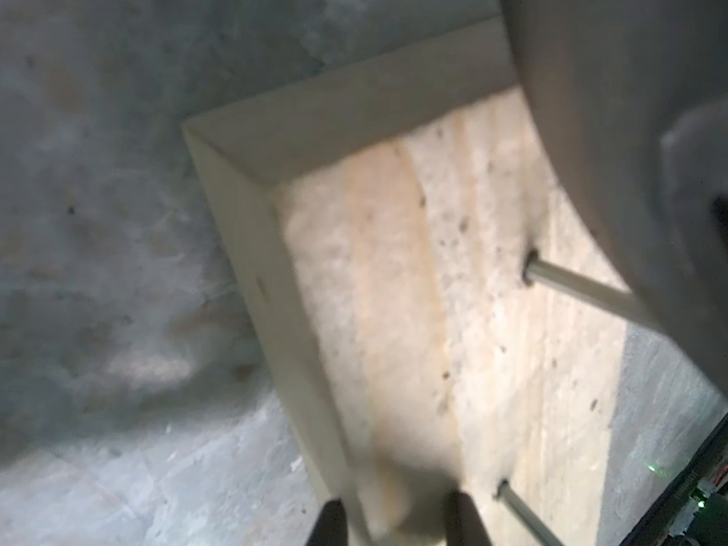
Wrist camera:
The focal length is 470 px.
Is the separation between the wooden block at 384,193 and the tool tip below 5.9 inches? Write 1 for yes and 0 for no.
1
